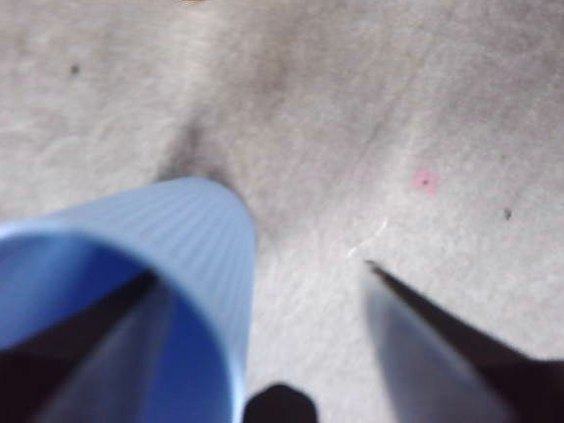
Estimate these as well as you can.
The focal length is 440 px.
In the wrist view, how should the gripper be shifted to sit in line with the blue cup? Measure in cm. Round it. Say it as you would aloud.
seven centimetres left, zero centimetres down
